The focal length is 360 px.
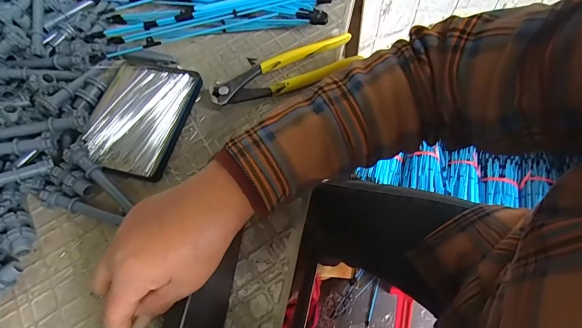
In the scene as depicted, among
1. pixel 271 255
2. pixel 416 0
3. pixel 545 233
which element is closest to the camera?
pixel 545 233

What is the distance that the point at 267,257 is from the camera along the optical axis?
310 mm

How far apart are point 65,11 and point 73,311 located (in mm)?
357

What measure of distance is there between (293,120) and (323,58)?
174 millimetres

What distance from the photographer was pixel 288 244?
31.3cm

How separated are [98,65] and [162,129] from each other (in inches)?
4.24

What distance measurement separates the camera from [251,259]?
1.018ft

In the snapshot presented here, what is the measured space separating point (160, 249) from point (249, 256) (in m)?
0.099

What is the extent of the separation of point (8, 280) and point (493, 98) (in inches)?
15.80

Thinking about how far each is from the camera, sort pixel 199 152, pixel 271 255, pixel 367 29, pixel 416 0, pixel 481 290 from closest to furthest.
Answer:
pixel 271 255, pixel 199 152, pixel 481 290, pixel 416 0, pixel 367 29

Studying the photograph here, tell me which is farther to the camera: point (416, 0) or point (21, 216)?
point (416, 0)

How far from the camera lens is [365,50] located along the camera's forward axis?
0.935 meters

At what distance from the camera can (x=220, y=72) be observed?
0.406 meters

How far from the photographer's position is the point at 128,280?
0.228m

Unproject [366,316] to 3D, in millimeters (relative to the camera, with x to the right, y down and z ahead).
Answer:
(205, 412, 970)

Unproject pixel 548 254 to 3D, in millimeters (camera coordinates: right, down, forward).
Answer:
(164, 58, 225)

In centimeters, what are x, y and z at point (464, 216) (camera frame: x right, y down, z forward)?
(22.2, 6.7, 45.4)

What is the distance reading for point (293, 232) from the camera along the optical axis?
317 mm

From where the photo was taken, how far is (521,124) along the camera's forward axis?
22.7cm

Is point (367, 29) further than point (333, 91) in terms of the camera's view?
Yes

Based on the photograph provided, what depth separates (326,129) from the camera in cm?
25.2

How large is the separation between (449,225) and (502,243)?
6.1 centimetres

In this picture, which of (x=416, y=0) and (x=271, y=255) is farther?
(x=416, y=0)
